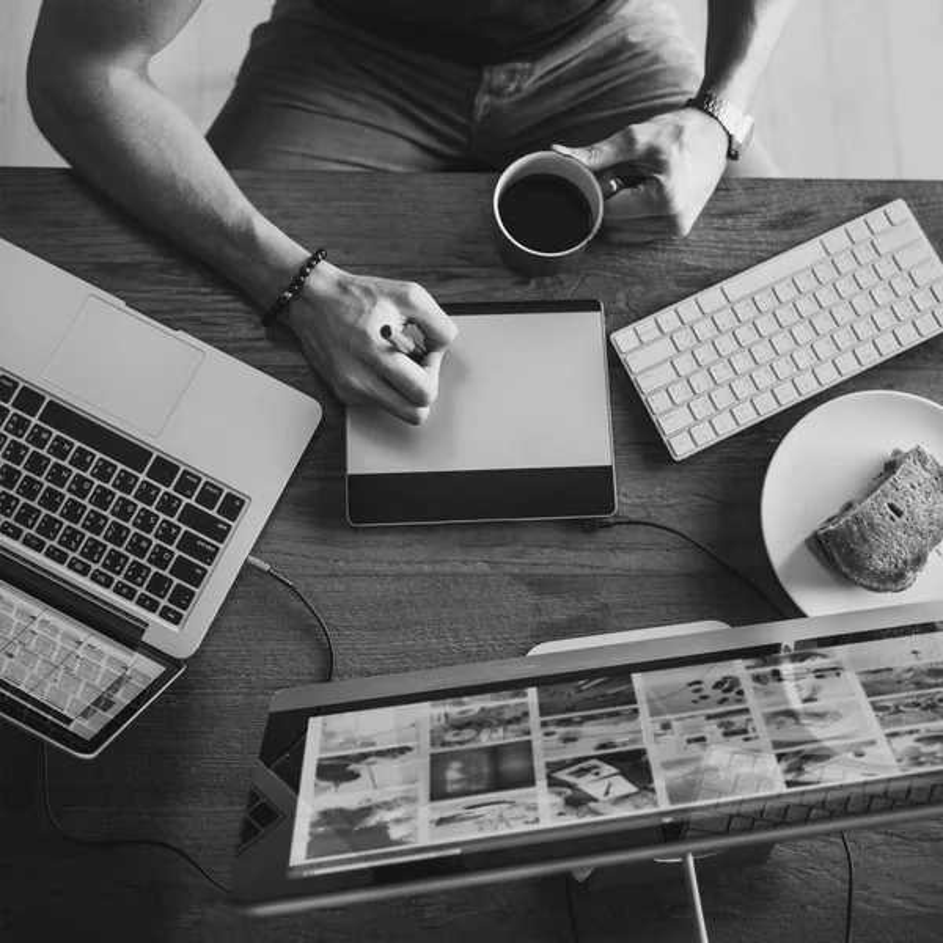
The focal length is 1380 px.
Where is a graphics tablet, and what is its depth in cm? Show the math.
Location: (495, 426)
Endpoints: (348, 514), (605, 360)
Span in pixels = √((605 - 348)² + (514 - 360)²) = 300 px
Actual span ≈ 23.1 cm
Distance = focal length · actual span / span in pixels = 1380 · 23.1 / 300 = 106.3 cm
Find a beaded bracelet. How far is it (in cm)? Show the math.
Location: (293, 288)
Endpoints: (263, 326), (324, 249)
Span in pixels = √((324 - 263)² + (326 - 249)²) = 98 px
Actual span ≈ 7.7 cm
Distance = focal length · actual span / span in pixels = 1380 · 7.7 / 98 = 108.4 cm
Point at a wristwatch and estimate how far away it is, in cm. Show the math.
Location: (726, 120)
Endpoints: (700, 91), (747, 143)
Span in pixels = √((747 - 700)² + (143 - 91)²) = 70 px
Actual span ≈ 5.9 cm
Distance = focal length · actual span / span in pixels = 1380 · 5.9 / 70 = 116.3 cm
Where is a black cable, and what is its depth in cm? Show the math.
Location: (117, 840)
Endpoints: (43, 794), (228, 888)
Span in pixels = √((228 - 43)² + (888 - 794)²) = 208 px
Actual span ≈ 15.3 cm
Distance = focal length · actual span / span in pixels = 1380 · 15.3 / 208 = 101.5 cm
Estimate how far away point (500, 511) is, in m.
1.060
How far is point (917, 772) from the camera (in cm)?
80.7
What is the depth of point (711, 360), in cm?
107.9
